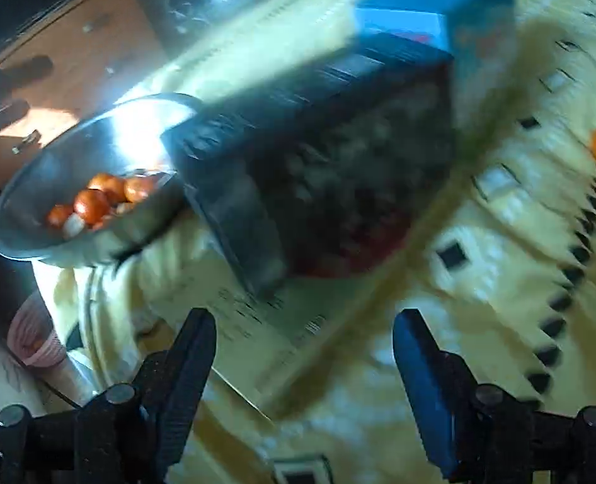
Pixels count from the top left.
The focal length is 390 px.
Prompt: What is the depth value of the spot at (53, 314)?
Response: 0.352m

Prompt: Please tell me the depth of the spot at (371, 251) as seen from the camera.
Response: 0.249m

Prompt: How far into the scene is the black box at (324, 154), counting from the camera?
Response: 0.206m

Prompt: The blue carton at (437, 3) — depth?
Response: 0.226m

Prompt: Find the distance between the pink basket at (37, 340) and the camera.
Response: 1.060m

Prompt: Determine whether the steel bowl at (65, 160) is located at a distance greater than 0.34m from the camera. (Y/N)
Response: Y

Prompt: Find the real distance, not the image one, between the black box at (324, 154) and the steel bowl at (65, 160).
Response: 0.417m

